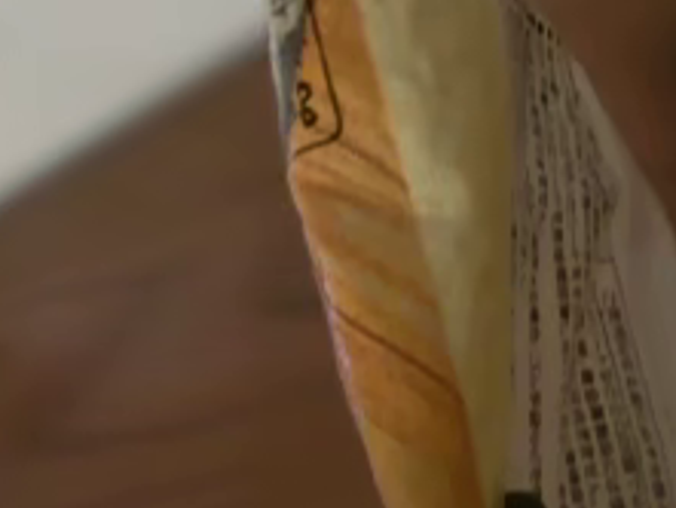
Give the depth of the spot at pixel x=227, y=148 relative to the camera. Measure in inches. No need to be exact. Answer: It's about 14 in away.
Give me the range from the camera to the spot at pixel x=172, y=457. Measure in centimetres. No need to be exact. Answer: 34 cm.
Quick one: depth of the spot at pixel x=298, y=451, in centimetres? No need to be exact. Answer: Approximately 31 cm.
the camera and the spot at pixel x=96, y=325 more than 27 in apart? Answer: no
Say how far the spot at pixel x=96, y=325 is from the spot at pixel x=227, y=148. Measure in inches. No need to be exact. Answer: Approximately 3 in.
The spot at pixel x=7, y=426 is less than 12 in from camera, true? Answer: no
